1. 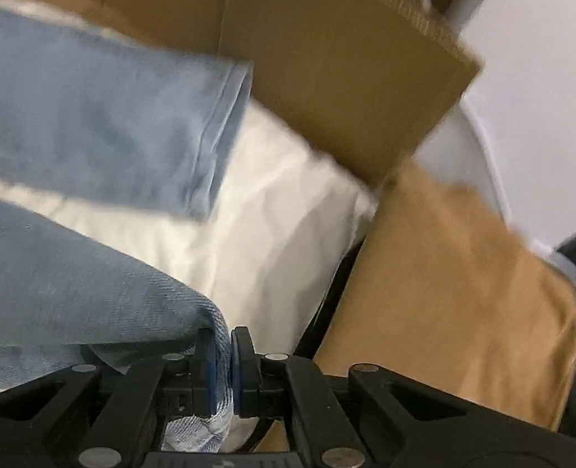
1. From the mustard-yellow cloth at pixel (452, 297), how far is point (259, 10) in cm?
29.0 centimeters.
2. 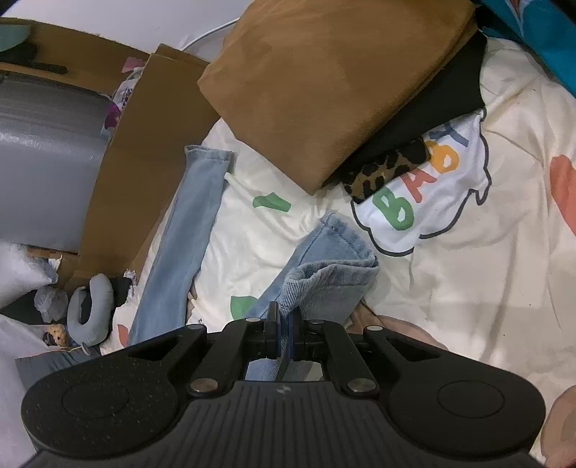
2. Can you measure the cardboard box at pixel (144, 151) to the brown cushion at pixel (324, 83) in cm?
43.2 centimeters.
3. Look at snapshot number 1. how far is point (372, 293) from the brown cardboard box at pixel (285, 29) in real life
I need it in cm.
24.5 centimeters.
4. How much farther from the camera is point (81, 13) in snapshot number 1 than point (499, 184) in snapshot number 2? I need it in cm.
27.1 centimeters.
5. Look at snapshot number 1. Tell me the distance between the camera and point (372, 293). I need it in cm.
23.5 centimeters.
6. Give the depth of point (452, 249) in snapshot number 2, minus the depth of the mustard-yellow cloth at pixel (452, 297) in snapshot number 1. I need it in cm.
-5.8 centimeters.
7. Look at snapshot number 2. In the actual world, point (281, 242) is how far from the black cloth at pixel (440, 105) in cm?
24.1 centimeters.
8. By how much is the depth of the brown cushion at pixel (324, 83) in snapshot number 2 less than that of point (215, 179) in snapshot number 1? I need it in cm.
13.8 centimeters.
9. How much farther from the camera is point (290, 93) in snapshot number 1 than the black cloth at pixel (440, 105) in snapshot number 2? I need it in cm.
20.8 centimeters.
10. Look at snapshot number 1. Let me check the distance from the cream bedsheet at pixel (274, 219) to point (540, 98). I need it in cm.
25.6 centimeters.
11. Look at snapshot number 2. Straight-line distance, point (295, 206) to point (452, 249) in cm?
19.0 centimeters.
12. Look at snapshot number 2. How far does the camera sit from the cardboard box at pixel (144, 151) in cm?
48.0 centimeters.
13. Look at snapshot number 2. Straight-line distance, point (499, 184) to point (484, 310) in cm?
10.4 centimeters.
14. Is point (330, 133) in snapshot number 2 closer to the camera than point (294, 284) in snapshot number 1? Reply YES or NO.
YES.
